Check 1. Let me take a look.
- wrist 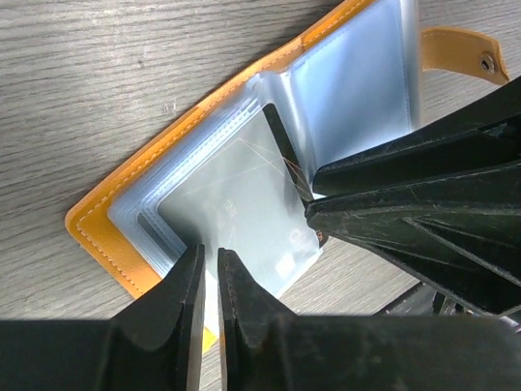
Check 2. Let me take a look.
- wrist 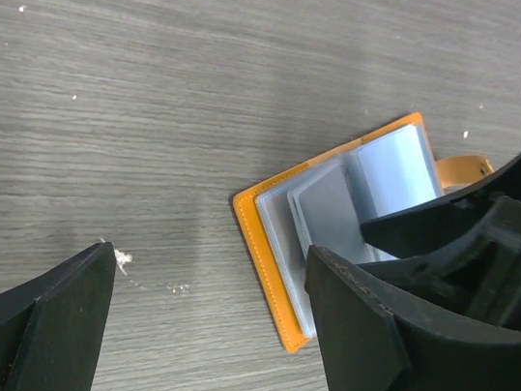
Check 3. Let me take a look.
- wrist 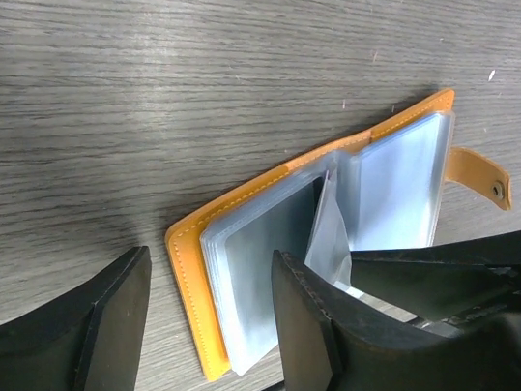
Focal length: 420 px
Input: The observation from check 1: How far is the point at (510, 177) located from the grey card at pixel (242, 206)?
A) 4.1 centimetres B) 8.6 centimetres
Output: B
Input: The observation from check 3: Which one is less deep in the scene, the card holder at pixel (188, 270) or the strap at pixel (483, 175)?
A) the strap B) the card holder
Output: B
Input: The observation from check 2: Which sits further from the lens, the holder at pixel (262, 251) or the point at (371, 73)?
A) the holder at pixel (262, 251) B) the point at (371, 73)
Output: B
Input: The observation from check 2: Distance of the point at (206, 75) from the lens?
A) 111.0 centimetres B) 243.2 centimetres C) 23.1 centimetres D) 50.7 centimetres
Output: C
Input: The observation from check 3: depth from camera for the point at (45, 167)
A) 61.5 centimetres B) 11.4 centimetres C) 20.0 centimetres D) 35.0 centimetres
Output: B
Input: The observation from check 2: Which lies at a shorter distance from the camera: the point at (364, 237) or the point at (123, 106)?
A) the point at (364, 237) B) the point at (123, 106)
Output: B
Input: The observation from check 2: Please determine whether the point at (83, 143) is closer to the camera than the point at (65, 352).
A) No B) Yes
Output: A
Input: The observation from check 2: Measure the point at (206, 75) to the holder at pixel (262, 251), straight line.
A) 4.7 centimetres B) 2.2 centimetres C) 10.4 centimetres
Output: C
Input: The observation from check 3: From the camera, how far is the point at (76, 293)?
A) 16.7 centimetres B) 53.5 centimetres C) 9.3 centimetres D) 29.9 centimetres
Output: C
